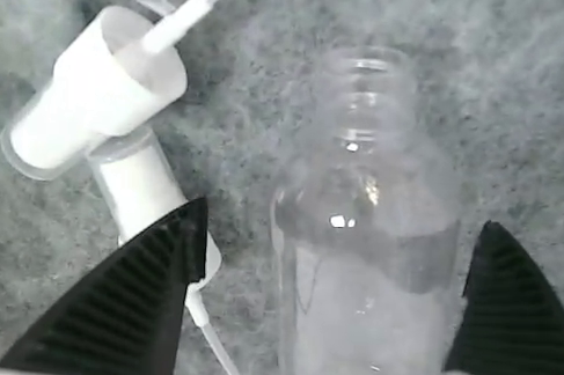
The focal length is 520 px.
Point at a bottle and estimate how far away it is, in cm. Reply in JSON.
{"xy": [364, 204], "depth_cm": 13.7}
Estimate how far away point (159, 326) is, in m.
0.095
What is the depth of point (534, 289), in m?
0.096
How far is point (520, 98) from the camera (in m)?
0.123
